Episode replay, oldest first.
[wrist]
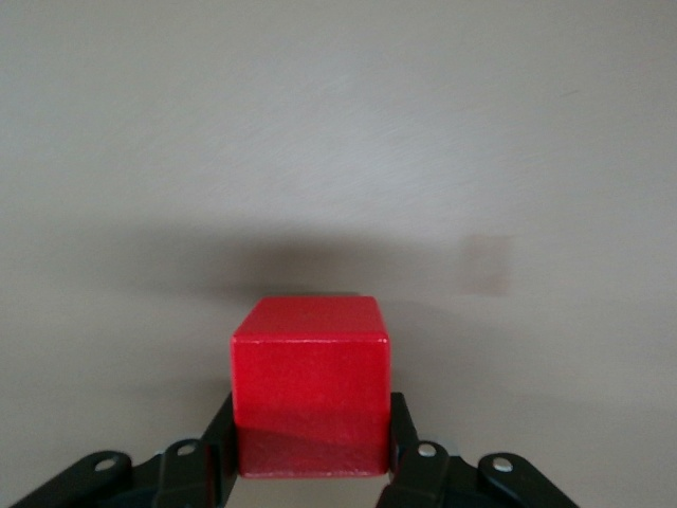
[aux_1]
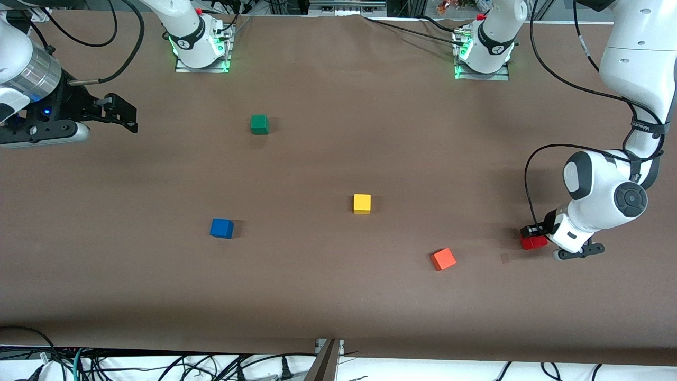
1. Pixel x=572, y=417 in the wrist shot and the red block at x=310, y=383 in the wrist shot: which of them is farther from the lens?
Pixel x=572, y=417 in the wrist shot.
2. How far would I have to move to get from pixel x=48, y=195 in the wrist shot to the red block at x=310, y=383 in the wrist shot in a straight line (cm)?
About 14cm.
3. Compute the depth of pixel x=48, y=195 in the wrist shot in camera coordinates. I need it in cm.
About 17cm.
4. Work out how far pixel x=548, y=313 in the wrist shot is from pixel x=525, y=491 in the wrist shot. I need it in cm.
About 11cm.
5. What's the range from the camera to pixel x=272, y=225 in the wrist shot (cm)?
About 18cm.
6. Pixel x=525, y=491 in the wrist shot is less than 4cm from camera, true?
Nope.
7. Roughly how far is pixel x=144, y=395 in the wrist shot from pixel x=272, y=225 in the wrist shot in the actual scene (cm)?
About 10cm.
